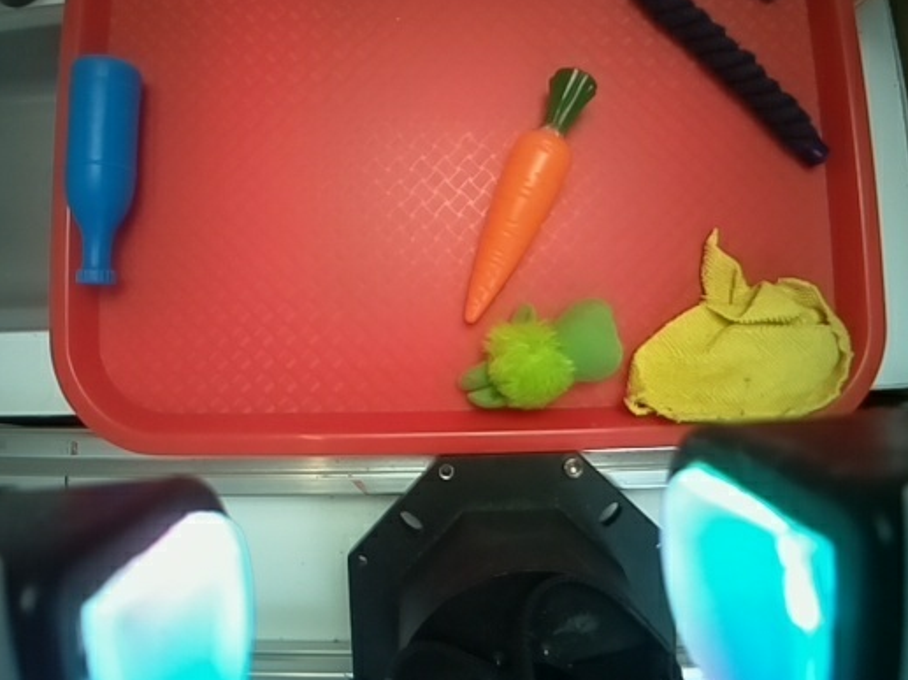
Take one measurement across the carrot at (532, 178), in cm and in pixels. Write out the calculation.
Actual span ≈ 13.1 cm
Opposite edges: (469, 323), (580, 69)
Span in the image = sqrt((580 - 469)^2 + (323 - 69)^2) = 277 px
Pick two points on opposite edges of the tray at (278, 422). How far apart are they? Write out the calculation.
Actual span ≈ 40.6 cm
Opposite edges: (55, 166), (870, 166)
Span in the image = 870 - 55 = 815 px
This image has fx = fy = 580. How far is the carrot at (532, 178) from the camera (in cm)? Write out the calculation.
Distance = focal length * actual span / span in the image = 580 * 13.1 / 277 = 27.4 cm
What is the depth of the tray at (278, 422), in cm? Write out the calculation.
Distance = focal length * actual span / span in the image = 580 * 40.6 / 815 = 28.9 cm
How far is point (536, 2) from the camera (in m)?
0.298
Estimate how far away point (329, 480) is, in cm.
28.2
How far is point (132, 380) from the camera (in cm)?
28.3
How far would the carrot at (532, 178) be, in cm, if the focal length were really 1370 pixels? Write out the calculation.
Distance = focal length * actual span / span in the image = 1370 * 13.1 / 277 = 64.8 cm
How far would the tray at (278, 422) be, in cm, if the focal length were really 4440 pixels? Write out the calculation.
Distance = focal length * actual span / span in the image = 4440 * 40.6 / 815 = 221.2 cm
